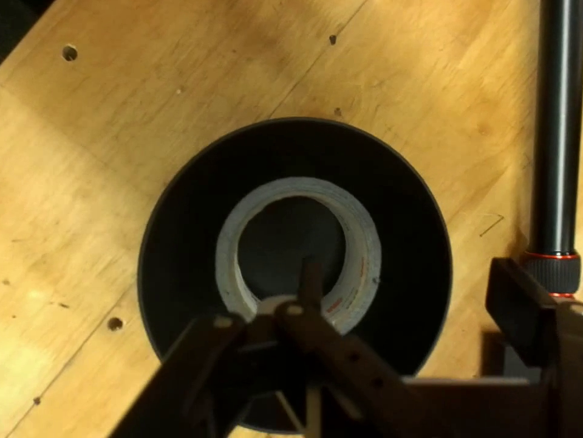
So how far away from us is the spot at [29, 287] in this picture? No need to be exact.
30 cm
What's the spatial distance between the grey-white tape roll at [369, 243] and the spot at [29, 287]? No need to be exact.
22 cm
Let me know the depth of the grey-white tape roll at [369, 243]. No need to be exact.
26 cm
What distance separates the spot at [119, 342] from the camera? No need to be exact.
31 cm
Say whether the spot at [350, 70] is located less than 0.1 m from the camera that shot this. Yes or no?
no
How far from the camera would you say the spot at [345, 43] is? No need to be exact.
30 cm
